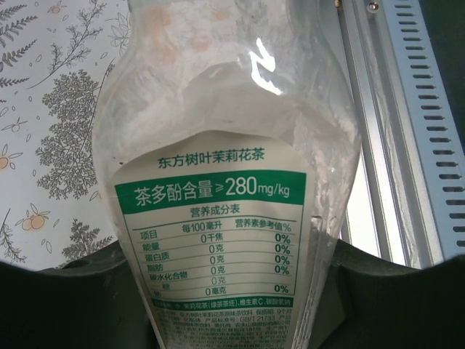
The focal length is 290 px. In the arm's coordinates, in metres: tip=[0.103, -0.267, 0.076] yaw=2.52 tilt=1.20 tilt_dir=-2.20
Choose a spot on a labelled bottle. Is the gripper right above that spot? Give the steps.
Labelled bottle: pixel (218, 182)
Spot straight below the gripper: (232, 211)
Gap right in the picture ≈ -0.003 m
Gap up in the picture ≈ -0.012 m, after correcting for the viewing angle (in raw pixels, the point is above the landing spot)
Picture right, in the arm's axes = (cos(yaw), sin(yaw)) = (cos(2.52), sin(2.52)) = (-0.813, 0.582)
Picture up, in the arm's axes = (-sin(yaw), cos(yaw)) = (-0.582, -0.813)
Move = gap right × picture right + gap up × picture up = -0.003 × (-0.813, 0.582) + (-0.012) × (-0.582, -0.813) = (0.009, 0.008) m
Target = tip + move = (0.103, -0.267) + (0.009, 0.008) = (0.112, -0.259) m
Length of the move = √(0.009² + 0.008²) = 0.012 m
Lined up (within 0.02 m)? 0.012 < 0.02, so yes
